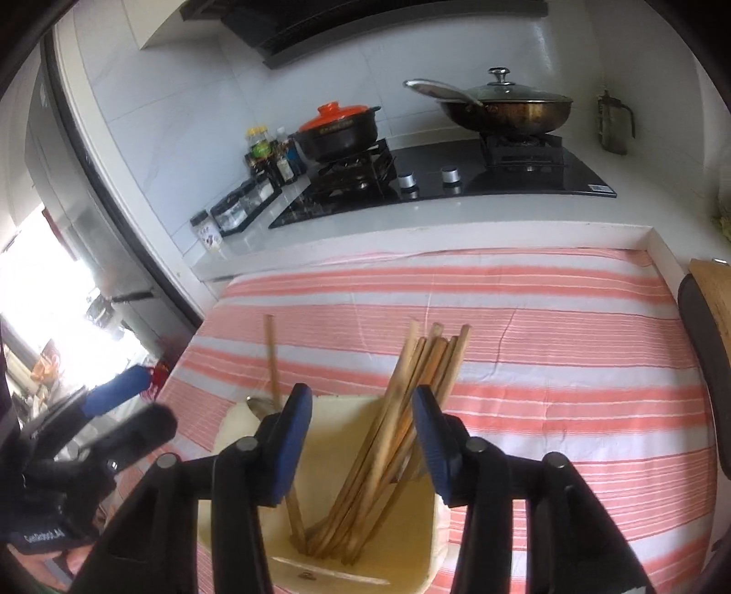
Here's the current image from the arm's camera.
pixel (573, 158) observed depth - 442 mm.
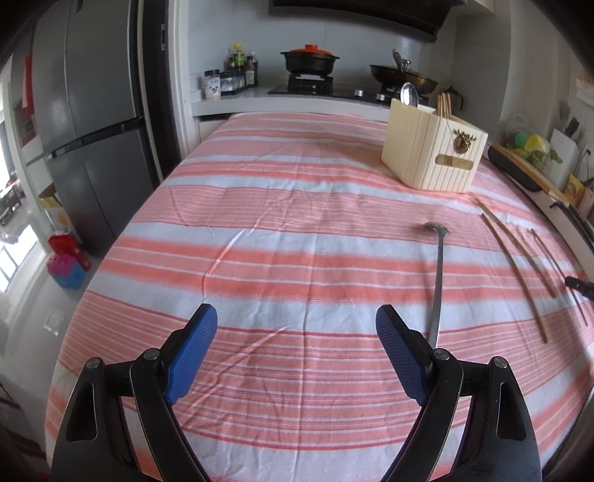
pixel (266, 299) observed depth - 174 mm.
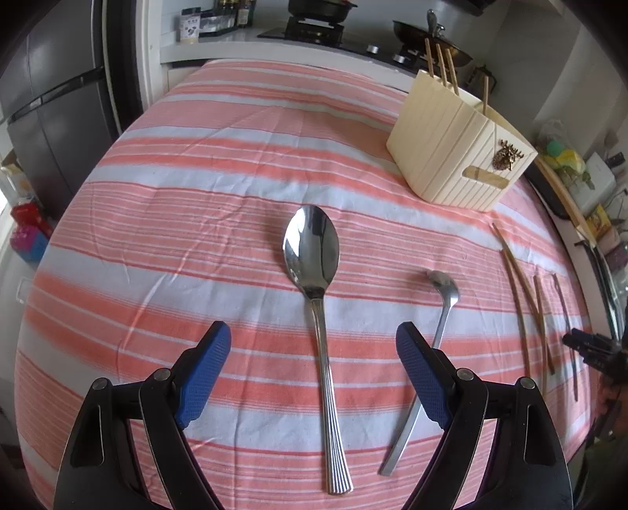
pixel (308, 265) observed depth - 167 mm.
